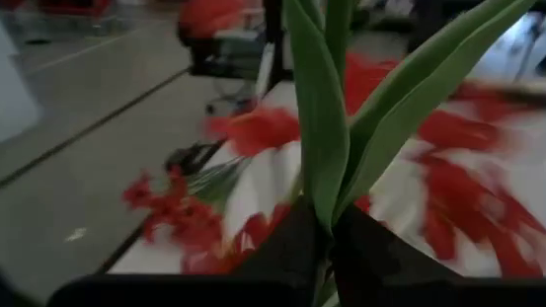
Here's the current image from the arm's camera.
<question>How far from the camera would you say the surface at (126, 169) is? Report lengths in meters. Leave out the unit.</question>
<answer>2.047</answer>
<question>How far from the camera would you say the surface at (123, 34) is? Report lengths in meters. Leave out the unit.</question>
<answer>4.512</answer>
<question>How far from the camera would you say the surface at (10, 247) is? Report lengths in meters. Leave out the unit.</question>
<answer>1.604</answer>
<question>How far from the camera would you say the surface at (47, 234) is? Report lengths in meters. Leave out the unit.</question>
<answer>1.656</answer>
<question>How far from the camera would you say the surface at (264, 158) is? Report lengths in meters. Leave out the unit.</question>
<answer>0.589</answer>
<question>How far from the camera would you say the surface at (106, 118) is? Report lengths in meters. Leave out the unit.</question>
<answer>2.600</answer>
